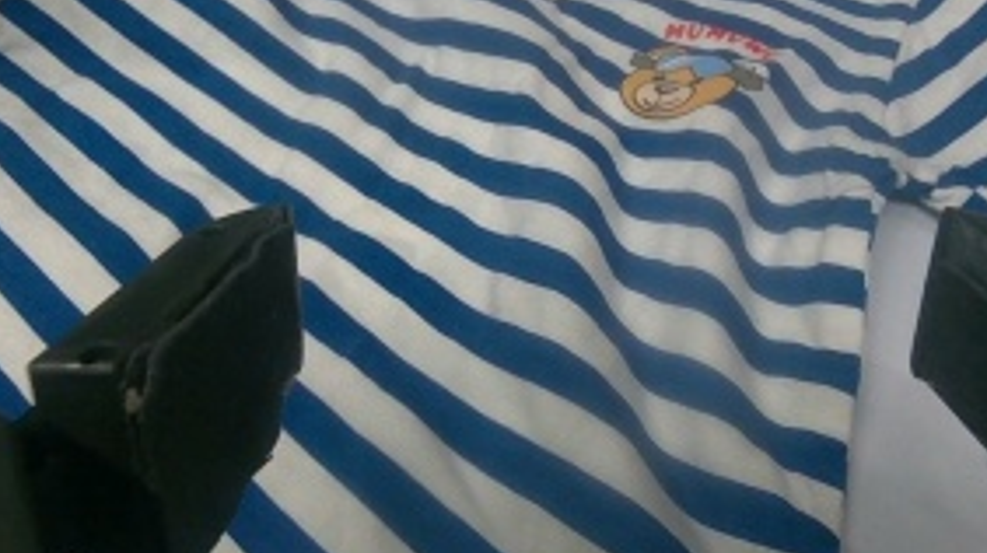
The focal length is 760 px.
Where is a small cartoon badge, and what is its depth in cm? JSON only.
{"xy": [691, 78], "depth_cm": 20.8}
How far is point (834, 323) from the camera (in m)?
0.153
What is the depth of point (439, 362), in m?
0.155
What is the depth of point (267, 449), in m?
0.085
